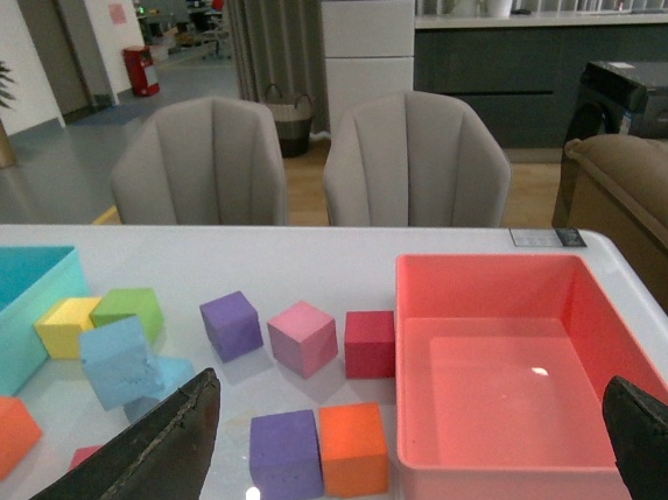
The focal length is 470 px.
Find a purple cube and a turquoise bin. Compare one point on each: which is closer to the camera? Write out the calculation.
Purple cube: at (283, 443), depth ≈ 42.8 cm
Turquoise bin: at (61, 279), depth ≈ 64.4 cm
Depths: 42.8 < 64.4
Answer: purple cube
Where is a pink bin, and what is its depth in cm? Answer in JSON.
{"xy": [514, 343], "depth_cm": 62.9}
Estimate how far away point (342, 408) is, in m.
0.460
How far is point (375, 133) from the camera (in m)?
1.080
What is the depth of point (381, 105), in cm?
106.8
